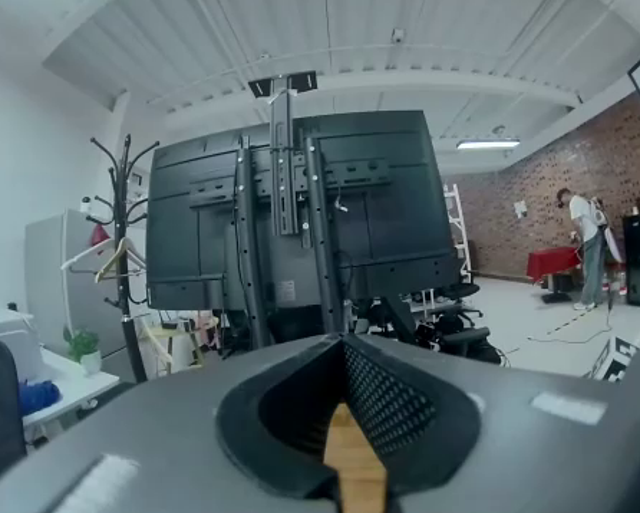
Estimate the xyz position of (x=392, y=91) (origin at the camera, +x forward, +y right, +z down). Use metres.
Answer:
(1.892, 0.768, -1.816)

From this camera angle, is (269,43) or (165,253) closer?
(165,253)

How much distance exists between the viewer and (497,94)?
1.62 m

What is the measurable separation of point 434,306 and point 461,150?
2.90 m

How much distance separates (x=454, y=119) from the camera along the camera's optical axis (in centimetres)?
239.9

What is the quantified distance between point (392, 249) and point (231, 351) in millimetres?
2618

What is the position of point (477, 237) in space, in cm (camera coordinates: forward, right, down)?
(423.9, 362.4, -36.6)

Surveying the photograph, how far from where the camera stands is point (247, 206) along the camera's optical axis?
580 mm

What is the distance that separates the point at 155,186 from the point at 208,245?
15.34 inches

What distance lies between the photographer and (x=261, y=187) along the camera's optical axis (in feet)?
2.04

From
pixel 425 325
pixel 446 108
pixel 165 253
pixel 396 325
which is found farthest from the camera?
pixel 446 108

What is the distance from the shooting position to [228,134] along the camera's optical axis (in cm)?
73.5

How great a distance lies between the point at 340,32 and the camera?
4.075 feet

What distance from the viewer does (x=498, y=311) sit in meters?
2.53

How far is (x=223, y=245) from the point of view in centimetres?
70.6

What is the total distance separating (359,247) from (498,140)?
380.7 centimetres

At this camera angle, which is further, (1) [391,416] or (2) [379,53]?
(2) [379,53]

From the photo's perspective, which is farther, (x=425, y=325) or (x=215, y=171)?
(x=425, y=325)

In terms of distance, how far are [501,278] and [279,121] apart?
5197 mm

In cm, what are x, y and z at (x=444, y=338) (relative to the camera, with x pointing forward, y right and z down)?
(97.6, 62.0, 43.4)

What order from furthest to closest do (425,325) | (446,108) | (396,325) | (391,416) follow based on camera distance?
(446,108) → (425,325) → (396,325) → (391,416)

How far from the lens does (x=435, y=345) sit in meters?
1.06

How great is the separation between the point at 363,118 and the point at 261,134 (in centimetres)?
37.9
